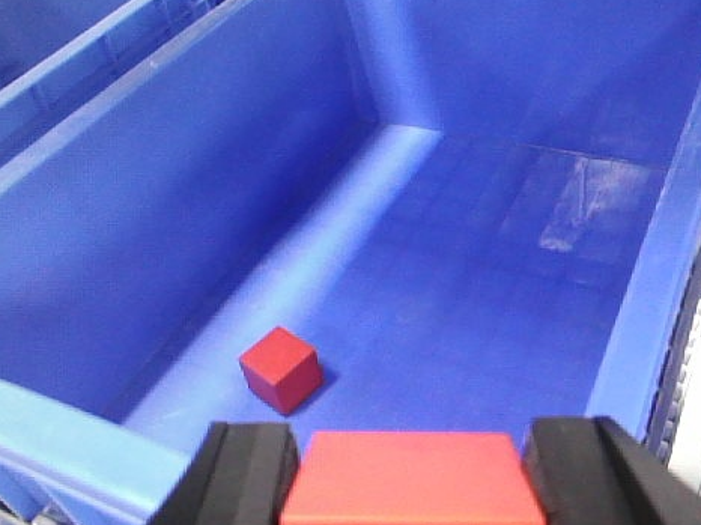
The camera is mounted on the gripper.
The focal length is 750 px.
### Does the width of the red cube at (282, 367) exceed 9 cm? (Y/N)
N

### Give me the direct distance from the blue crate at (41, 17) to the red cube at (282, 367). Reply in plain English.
Going straight from the blue crate at (41, 17) to the red cube at (282, 367) covers 51.7 cm.

